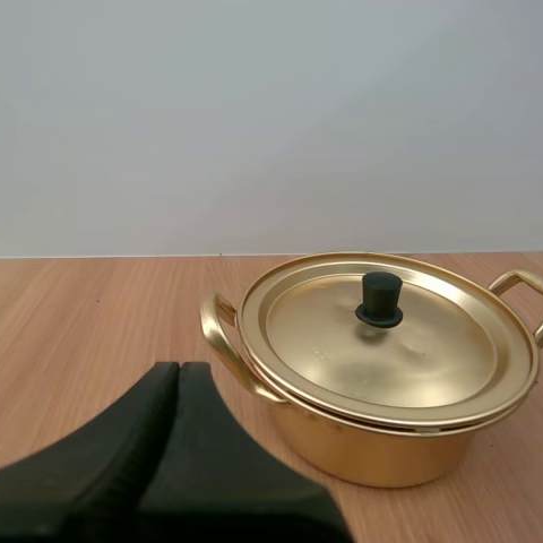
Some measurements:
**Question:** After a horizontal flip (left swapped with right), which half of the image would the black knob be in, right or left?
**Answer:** left

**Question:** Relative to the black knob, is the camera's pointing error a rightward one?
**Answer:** no

